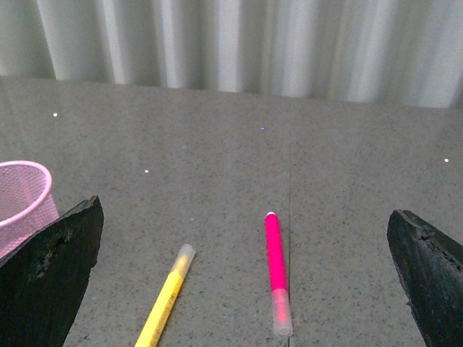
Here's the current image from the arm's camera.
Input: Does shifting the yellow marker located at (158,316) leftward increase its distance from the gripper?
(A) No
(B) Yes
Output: B
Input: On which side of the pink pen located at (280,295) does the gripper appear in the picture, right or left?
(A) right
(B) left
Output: B
